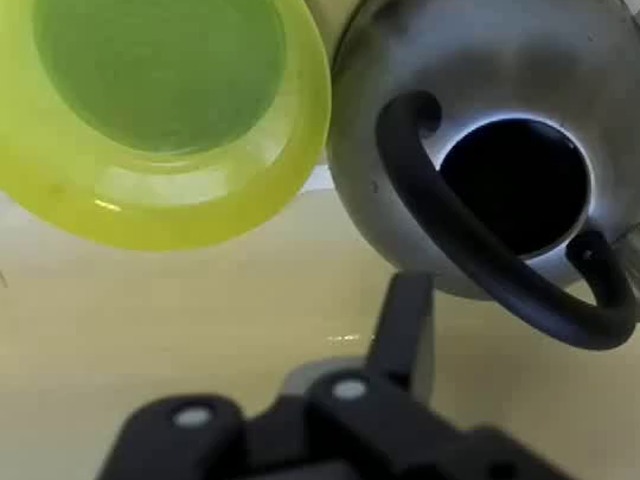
### the depth at the green bowl @ (130, 70)?
approx. 46.2 cm

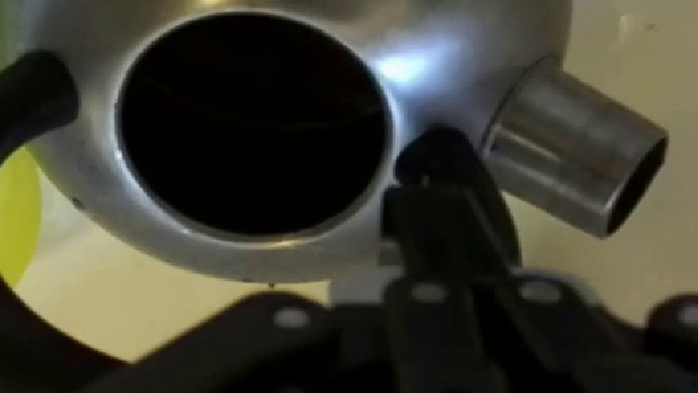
### the depth at the spot at pixel (167, 215)?
approx. 25.4 cm

